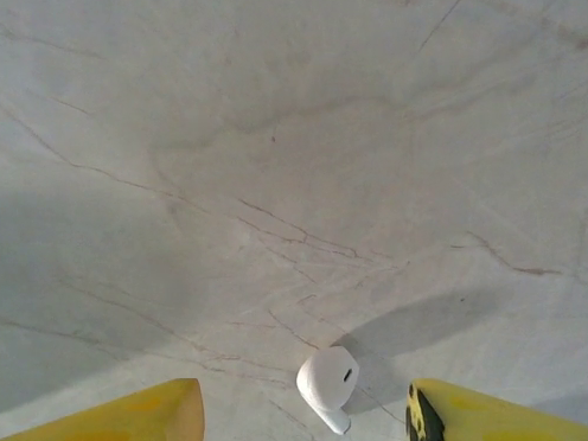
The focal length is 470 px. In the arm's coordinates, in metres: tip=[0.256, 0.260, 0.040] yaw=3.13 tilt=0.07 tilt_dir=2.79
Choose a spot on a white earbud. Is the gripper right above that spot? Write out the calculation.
White earbud: pixel (327, 377)
Spot straight below the gripper: (294, 311)
Gap right in the picture ≈ 0.008 m
Gap up in the picture ≈ -0.019 m
Picture right, in the arm's axes = (cos(yaw), sin(yaw)) = (cos(3.13), sin(3.13)) = (-1.000, 0.012)
Picture up, in the arm's axes = (-sin(yaw), cos(yaw)) = (-0.012, -1.000)
Move = gap right * picture right + gap up * picture up = 0.008 * (-1.000, 0.012) + (-0.019) * (-0.012, -1.000) = (-0.008, 0.019) m
Goal = tip + move = (0.256, 0.260) + (-0.008, 0.019) = (0.248, 0.279) m
Distance to move = sqrt((-0.008)^2 + 0.019^2) = 0.021 m
Lined up (within 0.02 m)? 0.021 >= 0.02, so no
